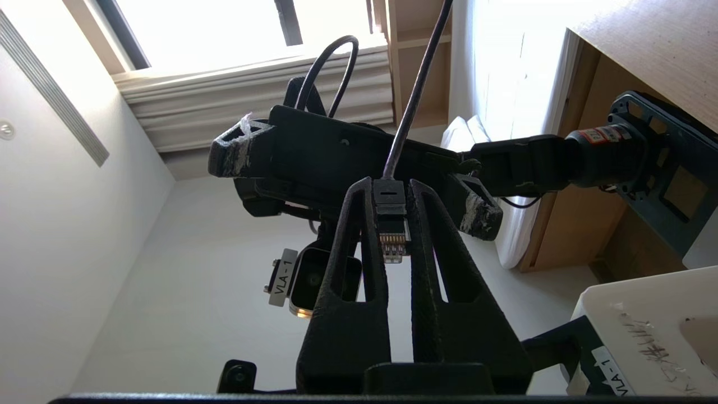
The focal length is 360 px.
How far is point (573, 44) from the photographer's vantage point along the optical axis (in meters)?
0.984

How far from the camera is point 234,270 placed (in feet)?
6.336

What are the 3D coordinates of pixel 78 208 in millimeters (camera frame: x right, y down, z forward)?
(-1391, 29, 1792)

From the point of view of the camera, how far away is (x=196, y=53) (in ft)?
7.845

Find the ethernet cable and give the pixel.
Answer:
[391,216]

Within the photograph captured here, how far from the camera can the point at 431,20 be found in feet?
6.738

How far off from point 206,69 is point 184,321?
1.479 metres

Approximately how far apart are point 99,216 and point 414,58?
6.424ft

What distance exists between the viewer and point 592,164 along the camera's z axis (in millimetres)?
483

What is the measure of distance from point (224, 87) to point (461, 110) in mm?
1452

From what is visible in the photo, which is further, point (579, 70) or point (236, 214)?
point (236, 214)

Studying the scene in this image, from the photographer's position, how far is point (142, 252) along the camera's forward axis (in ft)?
7.028

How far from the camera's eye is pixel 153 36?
2.321m

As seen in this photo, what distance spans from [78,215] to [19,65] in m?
0.712

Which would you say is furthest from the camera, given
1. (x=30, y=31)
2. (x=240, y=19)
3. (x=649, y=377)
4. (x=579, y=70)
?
(x=240, y=19)

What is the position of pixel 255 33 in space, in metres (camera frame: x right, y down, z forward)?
(-0.664, -1.089, 2.331)

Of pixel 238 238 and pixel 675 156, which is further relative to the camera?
pixel 238 238

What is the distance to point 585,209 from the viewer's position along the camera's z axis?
1464 mm
